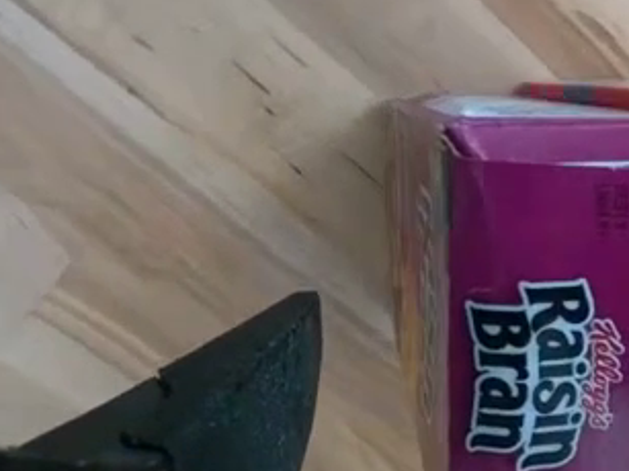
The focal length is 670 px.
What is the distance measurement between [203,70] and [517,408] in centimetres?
14.7

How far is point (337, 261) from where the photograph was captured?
21.9 centimetres

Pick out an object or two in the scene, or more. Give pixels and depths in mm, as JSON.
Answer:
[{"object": "upright purple Raisin Bran box", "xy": [562, 347], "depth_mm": 93}]

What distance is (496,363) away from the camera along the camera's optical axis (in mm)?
95

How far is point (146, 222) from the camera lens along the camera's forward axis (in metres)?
0.217

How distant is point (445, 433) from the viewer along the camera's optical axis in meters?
0.102

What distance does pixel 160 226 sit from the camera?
0.712ft

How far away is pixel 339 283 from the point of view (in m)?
0.221

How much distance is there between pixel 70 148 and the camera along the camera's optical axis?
0.695ft

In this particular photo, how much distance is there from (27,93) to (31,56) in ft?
0.034

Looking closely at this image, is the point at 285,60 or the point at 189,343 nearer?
the point at 285,60

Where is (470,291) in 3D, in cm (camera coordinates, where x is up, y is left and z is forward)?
(-0.8, -2.2, 9.3)

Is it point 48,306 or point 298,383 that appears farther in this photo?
point 48,306

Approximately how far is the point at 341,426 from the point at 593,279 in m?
0.156

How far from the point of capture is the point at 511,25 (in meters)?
0.200

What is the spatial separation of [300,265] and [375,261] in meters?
0.024

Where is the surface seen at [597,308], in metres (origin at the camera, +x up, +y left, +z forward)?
(-0.011, -0.041, 0.092)
